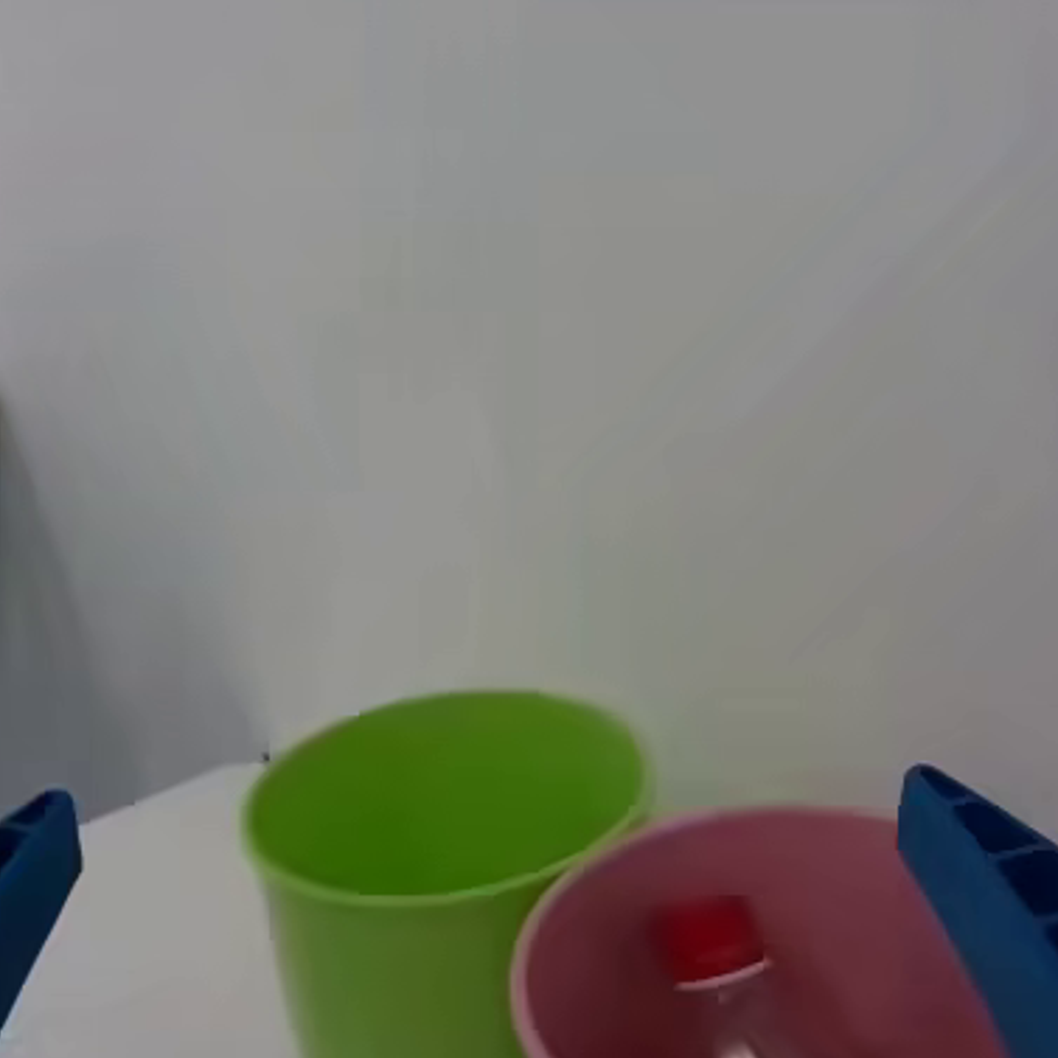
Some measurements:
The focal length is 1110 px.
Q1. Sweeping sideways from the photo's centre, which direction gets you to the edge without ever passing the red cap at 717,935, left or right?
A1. left

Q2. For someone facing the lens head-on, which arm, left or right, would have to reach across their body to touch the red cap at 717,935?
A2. right

